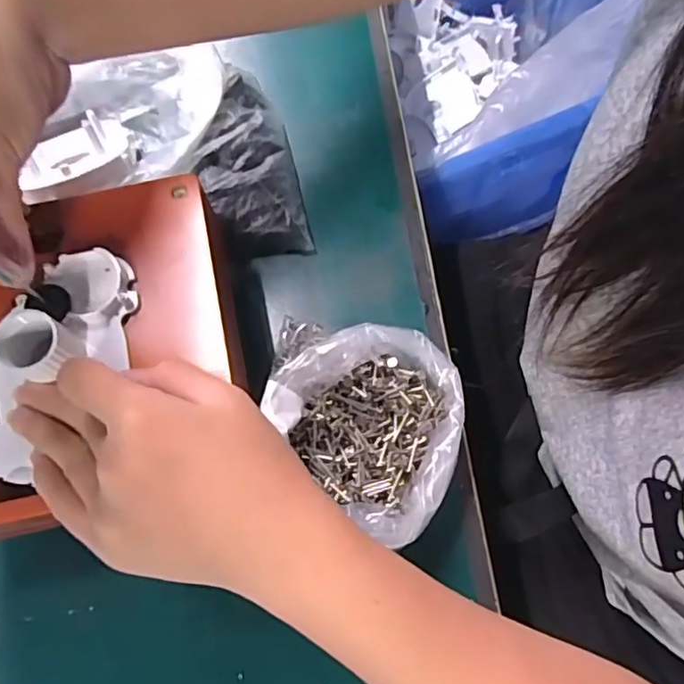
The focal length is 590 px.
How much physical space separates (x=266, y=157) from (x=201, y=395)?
18.5cm

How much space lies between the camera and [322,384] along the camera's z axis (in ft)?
1.010

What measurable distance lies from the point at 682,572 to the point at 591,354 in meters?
0.110

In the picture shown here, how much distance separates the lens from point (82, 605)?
304mm

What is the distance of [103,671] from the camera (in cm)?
29.1

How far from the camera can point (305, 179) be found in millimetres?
391

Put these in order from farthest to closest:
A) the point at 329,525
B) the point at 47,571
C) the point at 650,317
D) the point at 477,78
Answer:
1. the point at 477,78
2. the point at 47,571
3. the point at 650,317
4. the point at 329,525

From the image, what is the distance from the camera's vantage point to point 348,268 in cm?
36.5

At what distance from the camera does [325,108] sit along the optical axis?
1.308 ft

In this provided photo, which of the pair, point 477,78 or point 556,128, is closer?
point 556,128

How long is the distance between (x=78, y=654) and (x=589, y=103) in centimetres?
61.1

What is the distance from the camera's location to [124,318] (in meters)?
0.281

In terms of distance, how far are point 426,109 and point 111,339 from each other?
1.802 ft

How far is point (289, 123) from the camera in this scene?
0.395 metres

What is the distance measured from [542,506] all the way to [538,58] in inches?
16.69

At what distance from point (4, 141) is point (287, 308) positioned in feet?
0.526

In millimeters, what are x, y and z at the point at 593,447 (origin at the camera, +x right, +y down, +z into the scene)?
(136, 57, 309)

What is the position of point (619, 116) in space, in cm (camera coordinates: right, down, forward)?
(11.5, -9.2, 25.4)

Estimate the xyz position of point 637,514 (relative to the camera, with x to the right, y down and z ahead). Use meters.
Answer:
(0.139, 0.081, 0.265)

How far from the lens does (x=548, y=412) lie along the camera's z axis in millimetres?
346

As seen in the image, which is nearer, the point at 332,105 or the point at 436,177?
the point at 332,105

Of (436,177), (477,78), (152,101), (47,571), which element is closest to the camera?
(47,571)
